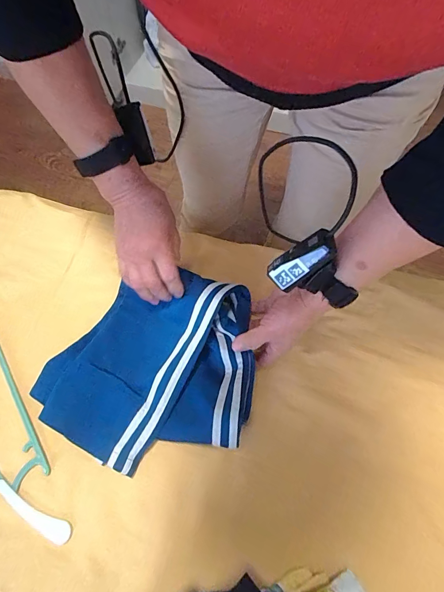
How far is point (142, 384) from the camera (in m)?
0.416
